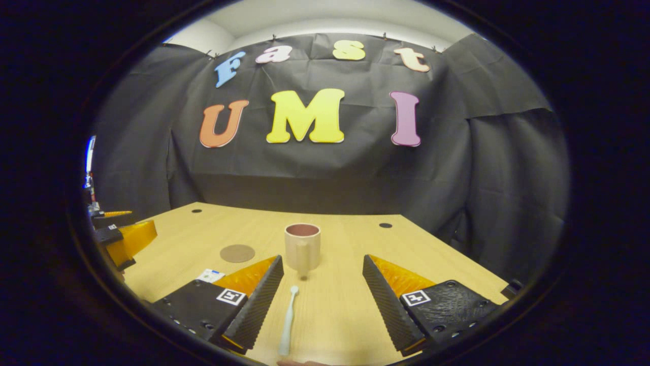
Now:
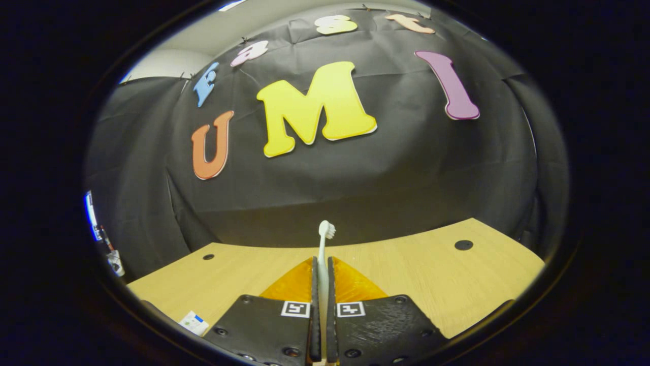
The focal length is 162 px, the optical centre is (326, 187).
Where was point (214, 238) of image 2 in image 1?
[198, 196]
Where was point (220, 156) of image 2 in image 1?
[228, 133]
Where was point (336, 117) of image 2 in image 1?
[321, 128]
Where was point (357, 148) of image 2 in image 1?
[327, 150]
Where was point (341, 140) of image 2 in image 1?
[319, 143]
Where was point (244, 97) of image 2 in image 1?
[260, 93]
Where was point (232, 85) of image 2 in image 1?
[252, 79]
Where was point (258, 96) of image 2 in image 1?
[272, 98]
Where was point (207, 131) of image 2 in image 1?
[221, 110]
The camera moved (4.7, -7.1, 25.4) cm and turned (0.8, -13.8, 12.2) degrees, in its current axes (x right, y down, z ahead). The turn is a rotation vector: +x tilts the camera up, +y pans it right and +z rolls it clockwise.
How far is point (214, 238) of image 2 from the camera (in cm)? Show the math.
Match in image 1: (198, 196)
Lens distortion: too large to triangulate
Estimated depth ≈ 60.8 cm
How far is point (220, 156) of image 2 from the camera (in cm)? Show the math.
Match in image 1: (228, 133)
Lens distortion: too large to triangulate
Estimated depth ≈ 53.6 cm
